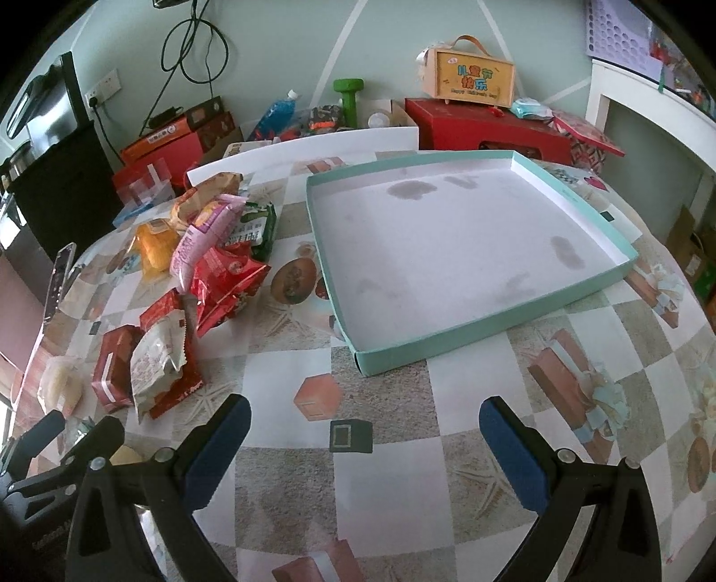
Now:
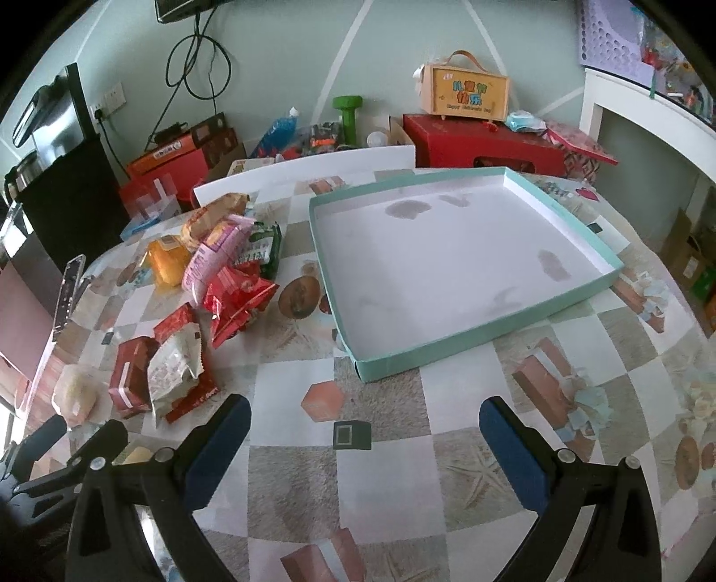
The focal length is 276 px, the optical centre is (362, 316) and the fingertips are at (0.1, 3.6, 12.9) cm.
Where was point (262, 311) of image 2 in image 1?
[252, 295]
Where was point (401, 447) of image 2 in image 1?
[406, 449]
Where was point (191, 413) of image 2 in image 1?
[175, 408]
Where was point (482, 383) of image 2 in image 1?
[495, 378]
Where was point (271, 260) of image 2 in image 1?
[264, 241]
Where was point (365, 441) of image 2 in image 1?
[366, 443]
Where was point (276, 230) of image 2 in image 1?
[271, 210]
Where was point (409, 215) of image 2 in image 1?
[413, 196]
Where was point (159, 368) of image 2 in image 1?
[142, 359]
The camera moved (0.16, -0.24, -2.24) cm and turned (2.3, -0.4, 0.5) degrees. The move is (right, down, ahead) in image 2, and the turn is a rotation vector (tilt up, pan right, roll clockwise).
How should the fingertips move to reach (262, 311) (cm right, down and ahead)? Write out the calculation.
Match in image 1: (252, 295)
Lens distortion: small
Without the rotation = (252, 295) rotated by (-2.3, 0.4, -0.5) degrees = (254, 307)
Parallax in x = 254 − 262 = -8 px, too small to triangulate
Depth ≈ 22.0 cm
Right of the camera ≈ -8.4 cm
Down from the camera ≈ -0.4 cm
Offset = (right, down, depth) − fingertips = (-8.4, -0.4, 22.0) − (0.1, 3.6, 12.9) = (-8.5, -4.0, 9.1) cm
Between the fingers? no
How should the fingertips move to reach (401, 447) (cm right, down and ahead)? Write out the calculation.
Match in image 1: (406, 449)
Lens distortion: small
Without the rotation = (406, 449) rotated by (-2.3, 0.4, -0.5) degrees = (410, 463)
Parallax in y = 463 − 447 = 16 px
Pixels from centre = 463 − 316 = 147 px
Depth = (focal length × move down − pixels from centre × move ahead) ÷ parallax = (276 × (-0.24) − 147 × (-2.24)) ÷ 16 = (-66.24 − (-329.28)) ÷ 16 = 263.04 ÷ 16 = 16.4 cm
Right of the camera ≈ 2.5 cm
Down from the camera ≈ 8.5 cm
Offset = (right, down, depth) − fingertips = (2.5, 8.5, 16.4) − (0.1, 3.6, 12.9) = (2.4, 4.9, 3.5) cm
Between the fingers? no
